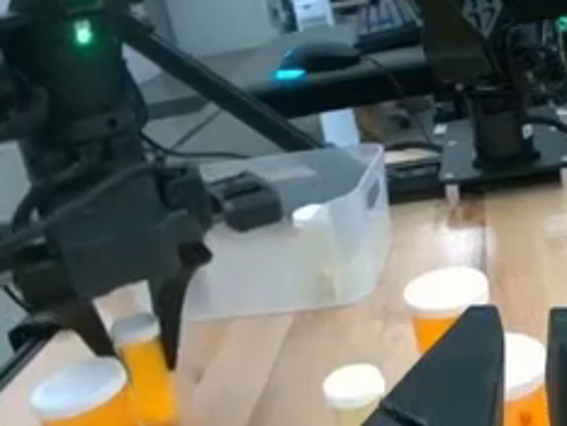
In the depth comparison of the point at 132,410 and the point at 339,288, the closer one is the point at 132,410.
In the depth comparison of the point at 361,351 and the point at 468,281, the closer one is the point at 468,281.
In the depth comparison of the point at 429,303 and the point at 397,59, the closer one is the point at 429,303.
distance from the point at 132,410 to the point at 339,288 is roughly 0.192 m
The distance between the lens and the point at 52,230 is 0.394 m.
The segment joining the point at 52,230 and the point at 468,281 has a length of 0.205 m.
